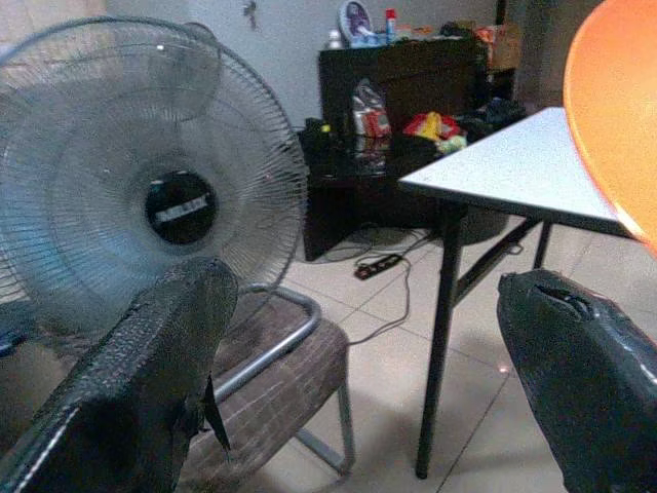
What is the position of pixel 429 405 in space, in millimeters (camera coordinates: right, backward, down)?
(186, -798, 302)

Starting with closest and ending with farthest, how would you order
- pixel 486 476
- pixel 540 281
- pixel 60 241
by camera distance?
1. pixel 540 281
2. pixel 60 241
3. pixel 486 476

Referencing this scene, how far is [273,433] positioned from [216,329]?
0.58 meters

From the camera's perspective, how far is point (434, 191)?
2.226 ft

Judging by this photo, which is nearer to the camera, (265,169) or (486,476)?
(265,169)

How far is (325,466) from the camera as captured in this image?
0.88 m

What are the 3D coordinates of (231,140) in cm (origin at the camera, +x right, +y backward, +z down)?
(-11.1, -45.7, -11.7)

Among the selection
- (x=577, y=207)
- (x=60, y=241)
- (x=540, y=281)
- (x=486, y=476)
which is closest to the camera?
(x=540, y=281)

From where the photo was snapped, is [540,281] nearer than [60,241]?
Yes

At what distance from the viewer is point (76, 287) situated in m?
0.39

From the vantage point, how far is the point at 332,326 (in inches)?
28.41

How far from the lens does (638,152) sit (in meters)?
0.18

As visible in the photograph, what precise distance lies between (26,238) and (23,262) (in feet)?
0.07

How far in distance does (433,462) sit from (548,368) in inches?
35.82

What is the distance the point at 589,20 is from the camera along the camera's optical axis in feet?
0.62

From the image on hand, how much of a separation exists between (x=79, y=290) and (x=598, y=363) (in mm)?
432

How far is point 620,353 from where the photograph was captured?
65 millimetres

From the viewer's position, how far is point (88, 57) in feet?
1.26

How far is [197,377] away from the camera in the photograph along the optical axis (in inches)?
3.10

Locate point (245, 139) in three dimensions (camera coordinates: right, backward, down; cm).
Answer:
(-9.6, -46.1, -12.0)

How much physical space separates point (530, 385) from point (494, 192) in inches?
23.91

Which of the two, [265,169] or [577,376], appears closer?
[577,376]
